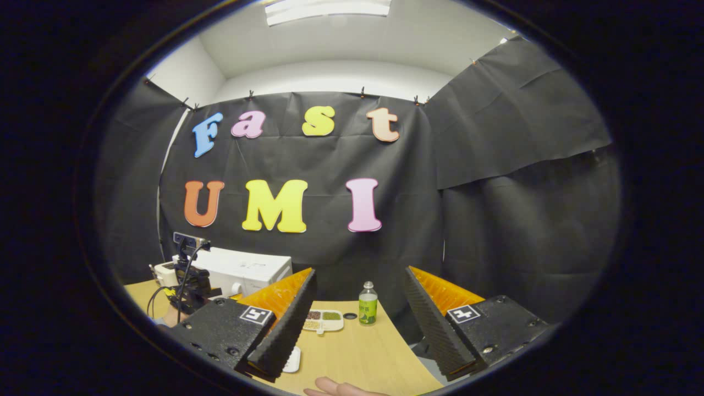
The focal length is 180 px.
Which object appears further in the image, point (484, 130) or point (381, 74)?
point (381, 74)

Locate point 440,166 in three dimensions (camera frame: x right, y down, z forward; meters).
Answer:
(0.450, -0.203, 0.817)

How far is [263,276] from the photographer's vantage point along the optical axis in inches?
15.96

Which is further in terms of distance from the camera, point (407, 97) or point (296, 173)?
point (407, 97)

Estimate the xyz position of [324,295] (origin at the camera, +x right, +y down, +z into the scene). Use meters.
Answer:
(-0.141, 0.506, 0.715)

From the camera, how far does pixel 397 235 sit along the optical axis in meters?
0.79

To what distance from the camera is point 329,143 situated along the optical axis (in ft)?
2.83

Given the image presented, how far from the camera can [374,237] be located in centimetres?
78.2

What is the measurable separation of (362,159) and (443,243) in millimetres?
640

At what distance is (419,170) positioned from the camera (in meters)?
0.85

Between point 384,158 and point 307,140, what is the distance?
0.42 metres

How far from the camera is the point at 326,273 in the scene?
735mm

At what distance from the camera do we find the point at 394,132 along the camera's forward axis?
0.89m

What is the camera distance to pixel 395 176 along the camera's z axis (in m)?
0.83

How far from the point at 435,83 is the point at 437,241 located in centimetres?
184.1

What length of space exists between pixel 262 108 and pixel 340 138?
1.945ft

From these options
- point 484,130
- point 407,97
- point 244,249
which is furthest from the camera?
point 407,97
